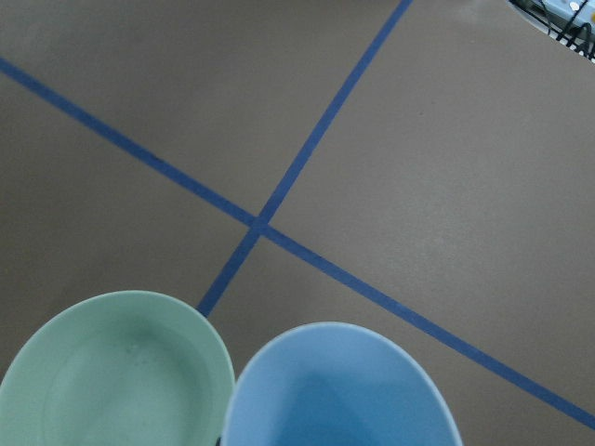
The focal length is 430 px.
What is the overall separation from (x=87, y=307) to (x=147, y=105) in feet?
0.583

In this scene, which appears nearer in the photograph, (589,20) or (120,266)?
(120,266)

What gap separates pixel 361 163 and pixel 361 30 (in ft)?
0.509

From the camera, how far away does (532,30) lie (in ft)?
1.612

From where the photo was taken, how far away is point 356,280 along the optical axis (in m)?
0.328

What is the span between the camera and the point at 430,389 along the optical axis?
145 mm

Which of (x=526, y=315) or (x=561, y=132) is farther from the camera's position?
(x=561, y=132)

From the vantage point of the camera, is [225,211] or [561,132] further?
[561,132]

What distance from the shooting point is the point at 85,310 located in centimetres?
24.3

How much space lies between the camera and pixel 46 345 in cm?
23.7

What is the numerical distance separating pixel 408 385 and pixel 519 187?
31.3cm

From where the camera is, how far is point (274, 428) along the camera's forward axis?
6.02 inches

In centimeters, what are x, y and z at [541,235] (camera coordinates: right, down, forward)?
(21.7, 1.3, 38.2)

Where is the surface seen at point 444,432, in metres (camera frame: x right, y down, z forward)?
(0.048, 0.069, 0.140)

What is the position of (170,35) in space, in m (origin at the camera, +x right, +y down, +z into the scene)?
(-0.112, -0.164, 0.379)

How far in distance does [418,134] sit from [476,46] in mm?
148

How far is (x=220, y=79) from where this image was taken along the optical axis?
373 millimetres

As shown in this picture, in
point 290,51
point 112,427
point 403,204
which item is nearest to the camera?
point 112,427

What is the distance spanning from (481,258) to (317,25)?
268 mm

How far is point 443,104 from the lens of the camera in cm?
41.8

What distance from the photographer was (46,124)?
1.059 ft

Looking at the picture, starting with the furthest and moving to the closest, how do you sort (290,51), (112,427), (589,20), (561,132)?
(589,20) > (561,132) > (290,51) > (112,427)

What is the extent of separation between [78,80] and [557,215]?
43.2 cm
